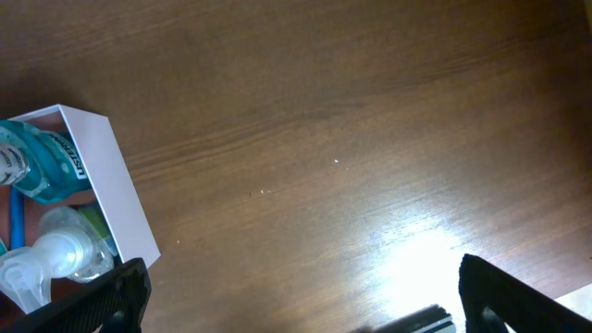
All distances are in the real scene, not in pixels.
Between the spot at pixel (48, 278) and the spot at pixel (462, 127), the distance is 0.501 metres.
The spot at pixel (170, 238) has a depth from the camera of 0.390 metres.
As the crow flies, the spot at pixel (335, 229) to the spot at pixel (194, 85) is 0.269 metres.
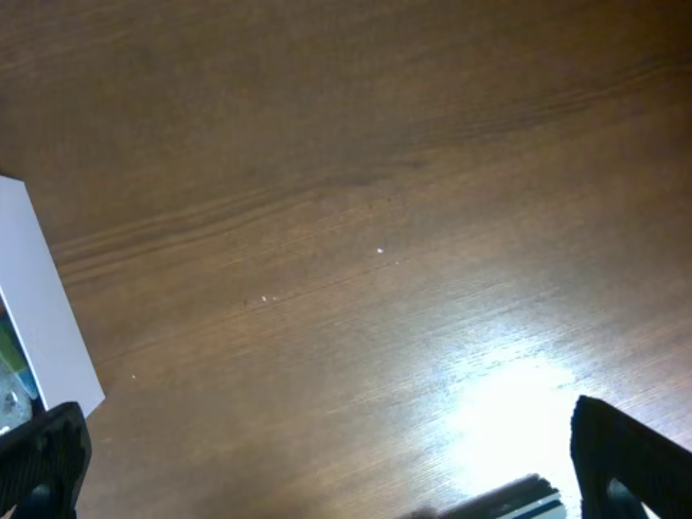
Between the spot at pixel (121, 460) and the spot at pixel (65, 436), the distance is 0.363 metres.
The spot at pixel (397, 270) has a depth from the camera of 0.420 metres.
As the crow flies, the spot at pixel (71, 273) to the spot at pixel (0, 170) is 0.099 metres.
